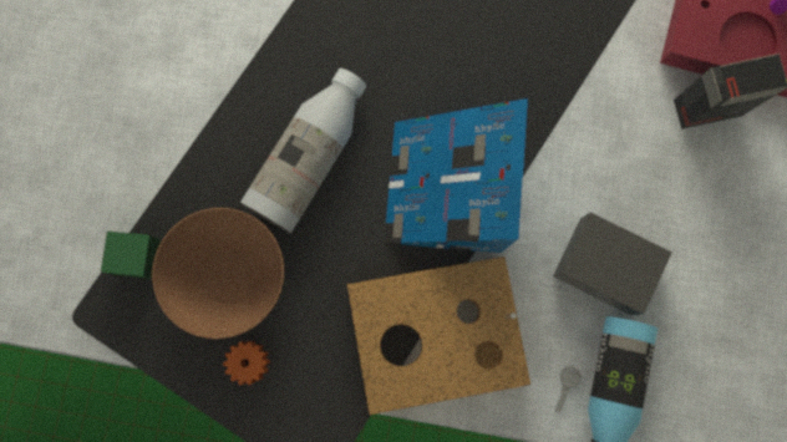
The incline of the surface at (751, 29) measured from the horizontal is 0°.
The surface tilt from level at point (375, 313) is 0°.
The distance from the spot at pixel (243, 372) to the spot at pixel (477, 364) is 8 in.
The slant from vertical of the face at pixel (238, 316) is 41°.
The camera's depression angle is 82°.
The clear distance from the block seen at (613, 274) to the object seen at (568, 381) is 3 in.
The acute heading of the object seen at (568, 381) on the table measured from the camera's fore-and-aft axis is 25°.
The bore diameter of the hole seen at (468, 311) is 1 in.
